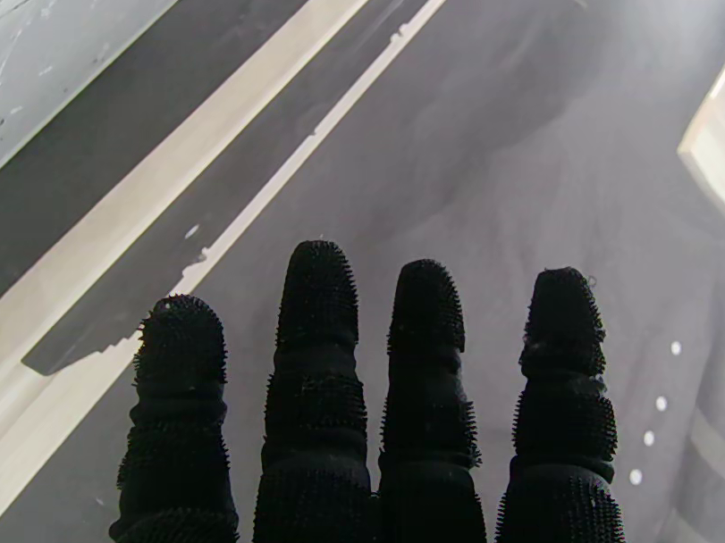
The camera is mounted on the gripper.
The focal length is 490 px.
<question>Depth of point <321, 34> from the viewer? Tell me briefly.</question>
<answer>Relative to the camera, point <321, 34> sits at a depth of 20.0in.</answer>
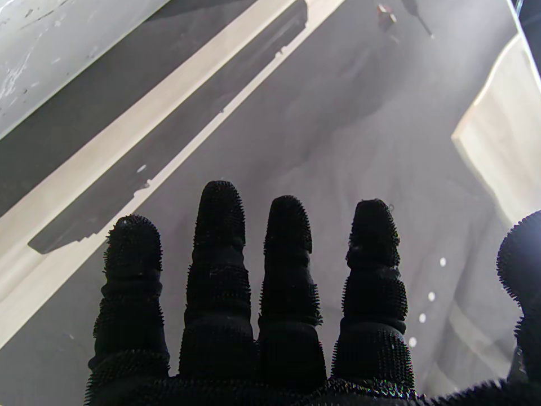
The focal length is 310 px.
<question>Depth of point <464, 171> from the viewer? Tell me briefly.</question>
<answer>Relative to the camera, point <464, 171> sits at a depth of 30.2in.</answer>
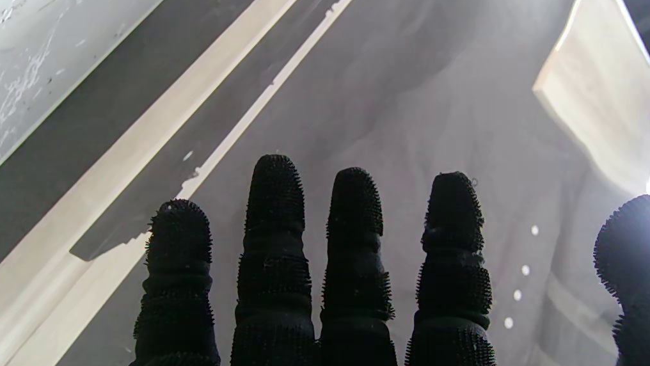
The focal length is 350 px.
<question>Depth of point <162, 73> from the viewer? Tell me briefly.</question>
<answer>Relative to the camera, point <162, 73> sits at a depth of 17.1in.</answer>
